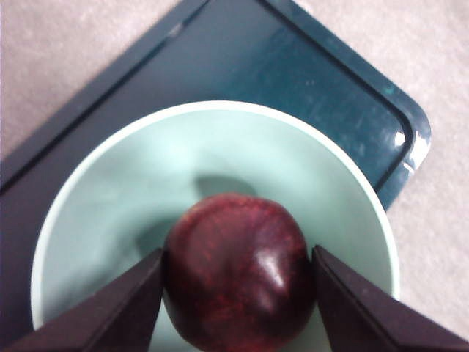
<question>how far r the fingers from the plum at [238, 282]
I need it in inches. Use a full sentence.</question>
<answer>The plum at [238, 282] is located 0.9 inches from the end effector's fingertips.</answer>
